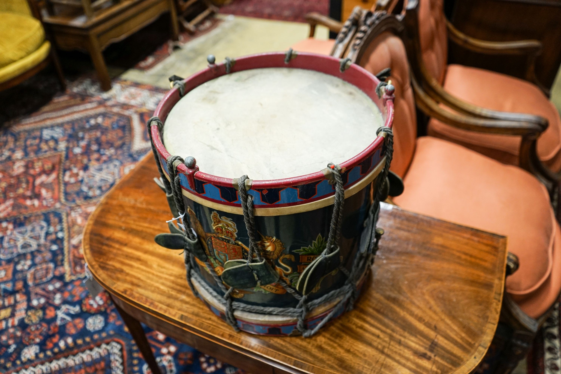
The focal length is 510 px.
1. How far into the scene is pixel (x=96, y=239), counting from the camera? Reply in plain English.
Estimated at 113.1 cm.
2. If you stretched a string from the white drum head at (x=271, y=123) straight to pixel (x=238, y=272), how long would it be? Reply in plain English.
Just about 26.1 cm.
3. Along the viewing direction, how far away is the white drum head at (x=271, y=123)? Reply in plain English.
About 89.0 cm.
4. At what distance from the camera does pixel (x=238, y=272) appear? Reply in plain English.
Around 82.0 cm.
5. What's the length of the vector from pixel (x=246, y=135) to pixel (x=204, y=110)? Reply in plain English.
Approximately 10.6 cm.
